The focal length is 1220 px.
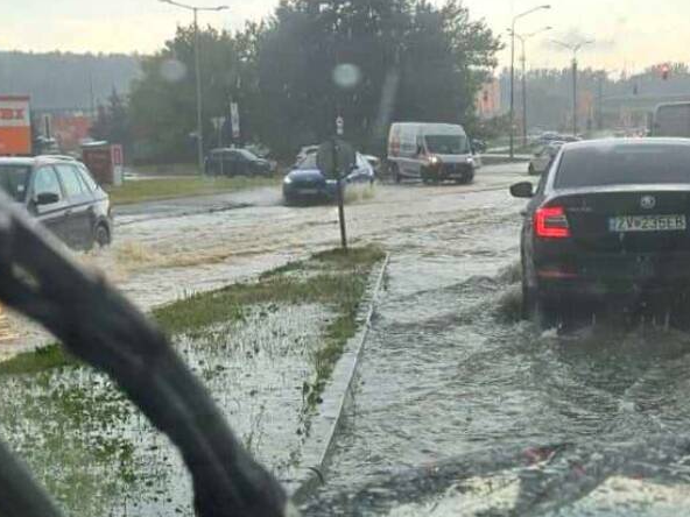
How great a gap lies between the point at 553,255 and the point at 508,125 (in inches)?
2374

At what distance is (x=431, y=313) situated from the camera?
11335mm

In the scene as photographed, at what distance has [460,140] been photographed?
41665mm

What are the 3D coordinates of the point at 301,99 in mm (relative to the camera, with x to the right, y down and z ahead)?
(-1617, -5868, 45375)

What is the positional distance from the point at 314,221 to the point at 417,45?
23.9 m

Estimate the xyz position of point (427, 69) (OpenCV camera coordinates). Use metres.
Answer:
(3.39, -7.82, 50.93)

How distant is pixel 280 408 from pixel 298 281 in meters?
6.98

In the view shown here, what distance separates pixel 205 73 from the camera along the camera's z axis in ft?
130

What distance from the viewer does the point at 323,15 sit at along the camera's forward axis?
3999 centimetres

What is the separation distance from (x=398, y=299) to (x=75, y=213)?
3503 millimetres

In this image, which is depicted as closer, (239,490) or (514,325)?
(239,490)

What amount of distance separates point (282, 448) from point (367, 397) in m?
1.78

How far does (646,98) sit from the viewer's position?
6771 centimetres

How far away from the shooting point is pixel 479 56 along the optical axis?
55466mm

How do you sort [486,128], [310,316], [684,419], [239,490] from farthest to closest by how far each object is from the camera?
[486,128] → [310,316] → [684,419] → [239,490]

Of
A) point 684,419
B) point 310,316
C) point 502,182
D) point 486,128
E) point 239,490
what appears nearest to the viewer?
point 239,490

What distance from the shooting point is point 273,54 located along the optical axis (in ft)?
142

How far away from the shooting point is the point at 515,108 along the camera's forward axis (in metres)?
64.3

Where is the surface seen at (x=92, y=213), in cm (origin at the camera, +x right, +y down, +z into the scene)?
(-268, -48, 1297)

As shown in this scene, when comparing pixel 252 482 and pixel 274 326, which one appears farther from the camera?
pixel 274 326

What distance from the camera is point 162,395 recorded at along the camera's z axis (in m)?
2.02

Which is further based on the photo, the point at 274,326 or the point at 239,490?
the point at 274,326

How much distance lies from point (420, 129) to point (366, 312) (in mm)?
31331
